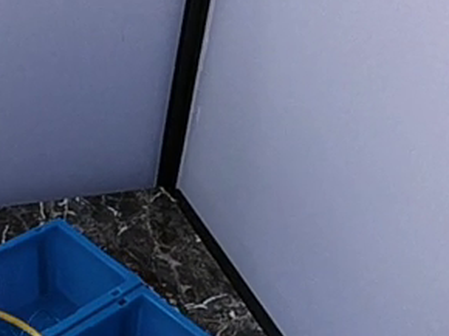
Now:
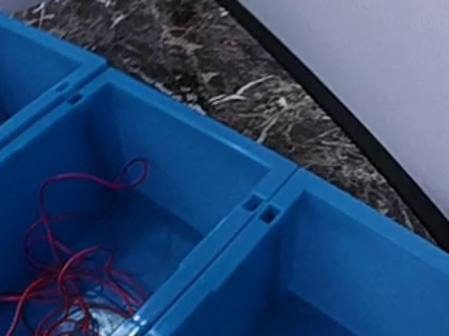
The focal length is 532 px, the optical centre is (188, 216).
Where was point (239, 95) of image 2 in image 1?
[204, 305]
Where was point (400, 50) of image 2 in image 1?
[313, 295]
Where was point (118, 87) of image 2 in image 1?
[147, 298]
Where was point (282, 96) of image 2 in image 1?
[232, 310]
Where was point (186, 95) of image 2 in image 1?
[169, 299]
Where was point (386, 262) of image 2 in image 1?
out of view
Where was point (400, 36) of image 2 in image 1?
[315, 287]
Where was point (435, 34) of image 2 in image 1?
[336, 291]
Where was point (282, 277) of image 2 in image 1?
out of view
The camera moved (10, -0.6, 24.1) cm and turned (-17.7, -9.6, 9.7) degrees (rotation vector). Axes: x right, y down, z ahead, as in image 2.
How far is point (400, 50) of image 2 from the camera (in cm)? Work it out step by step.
Match in image 1: (313, 295)
Lens distortion: too large to triangulate
Depth ≈ 38.7 cm
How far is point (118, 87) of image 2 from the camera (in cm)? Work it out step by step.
Match in image 1: (147, 298)
Lens distortion: small
Without the rotation = (147, 298) rotated by (17.7, 9.6, -9.7) degrees = (237, 131)
Disparity in x = 237 - 118 = 119 px
Pixels from centre = 237 - 188 = 49 px
Depth = (focal length * move right - pixels from centre * move ahead) / disparity = (532 * 10 - 49 * 24.1) / 119 = (5320 - 1180.9) / 119 = 4139.1 / 119 = 34.8 cm
